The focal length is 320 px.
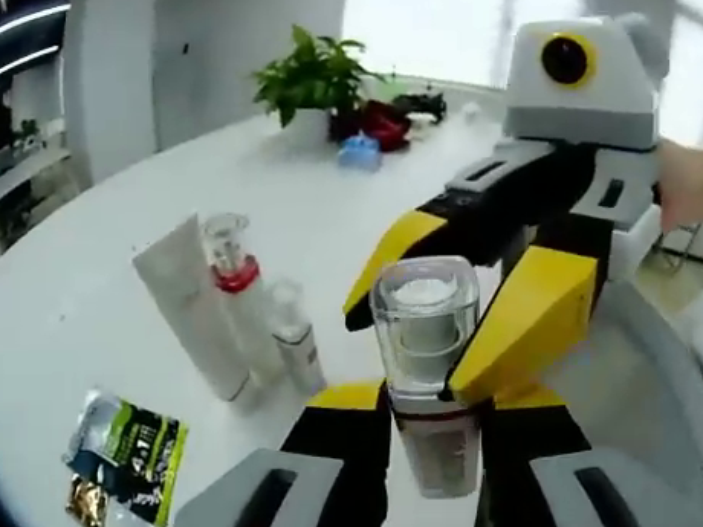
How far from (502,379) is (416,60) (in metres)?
2.290

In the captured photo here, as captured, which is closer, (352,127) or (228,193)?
(228,193)

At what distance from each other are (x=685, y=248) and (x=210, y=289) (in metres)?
2.979

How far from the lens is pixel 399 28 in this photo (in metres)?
1.753

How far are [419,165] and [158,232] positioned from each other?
66.4 centimetres

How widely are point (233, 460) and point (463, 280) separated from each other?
0.897 ft

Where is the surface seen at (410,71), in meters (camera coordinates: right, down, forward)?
(0.345, -1.310, 1.903)

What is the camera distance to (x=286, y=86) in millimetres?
827

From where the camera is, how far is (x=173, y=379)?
0.304m

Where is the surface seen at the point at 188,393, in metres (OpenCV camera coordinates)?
(-0.179, 0.136, 0.292)

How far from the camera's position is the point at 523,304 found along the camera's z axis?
68 millimetres

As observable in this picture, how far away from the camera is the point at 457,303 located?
0.243 ft

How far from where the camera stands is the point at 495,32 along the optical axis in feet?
5.049

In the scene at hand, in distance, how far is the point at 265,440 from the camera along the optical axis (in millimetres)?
258

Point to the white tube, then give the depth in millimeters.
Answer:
(190, 323), 204 millimeters

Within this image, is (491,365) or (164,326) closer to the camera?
(491,365)

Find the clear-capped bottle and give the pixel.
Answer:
(425, 368)

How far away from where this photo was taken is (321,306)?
0.401m

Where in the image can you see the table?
[89, 292]

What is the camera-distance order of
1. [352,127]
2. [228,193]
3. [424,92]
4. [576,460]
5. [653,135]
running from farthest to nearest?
[424,92], [352,127], [228,193], [653,135], [576,460]
